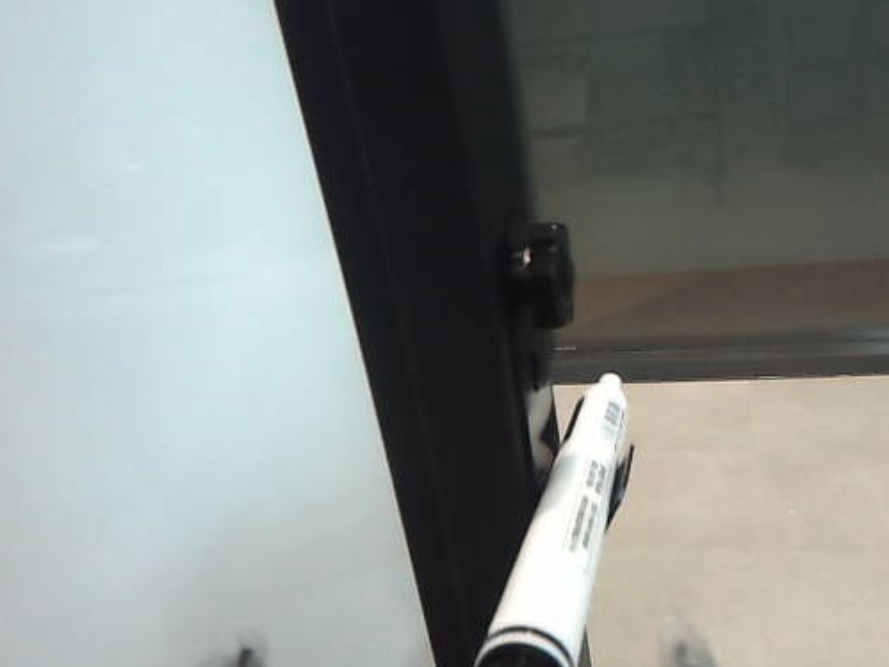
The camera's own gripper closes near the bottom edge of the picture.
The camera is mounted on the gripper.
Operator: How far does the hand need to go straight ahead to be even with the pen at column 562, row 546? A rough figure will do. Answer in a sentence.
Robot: Along the tool axis, the pen at column 562, row 546 sits beyond the tool tip by 0.05 metres.
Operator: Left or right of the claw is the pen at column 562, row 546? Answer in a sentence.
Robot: With the gripper as reference, the pen at column 562, row 546 sits to the right.
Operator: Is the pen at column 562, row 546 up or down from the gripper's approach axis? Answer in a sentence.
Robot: For pointing at the pen at column 562, row 546, the required vertical shift in the gripper frame is down.
